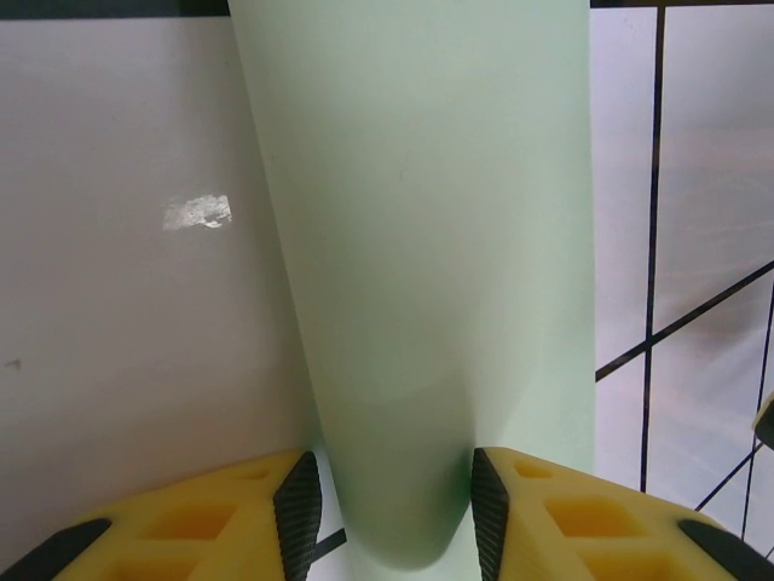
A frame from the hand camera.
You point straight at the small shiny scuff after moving 1.2 inches left and 2.0 inches up.
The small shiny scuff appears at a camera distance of 2.8 inches.
